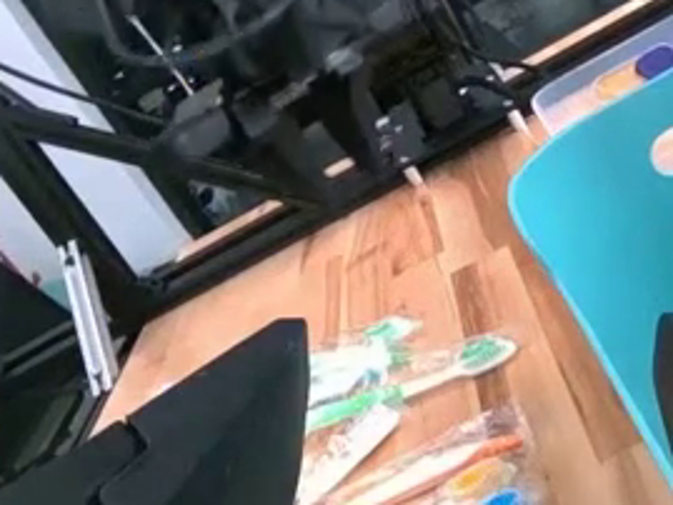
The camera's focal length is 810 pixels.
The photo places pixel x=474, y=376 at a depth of 430 mm.
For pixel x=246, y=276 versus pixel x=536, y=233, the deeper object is pixel x=246, y=276.
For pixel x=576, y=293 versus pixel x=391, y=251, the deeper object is pixel x=391, y=251.
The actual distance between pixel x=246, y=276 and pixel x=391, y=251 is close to 185 mm.
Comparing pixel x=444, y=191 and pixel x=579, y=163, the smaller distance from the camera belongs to pixel x=579, y=163.
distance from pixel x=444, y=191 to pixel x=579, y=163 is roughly 359 mm
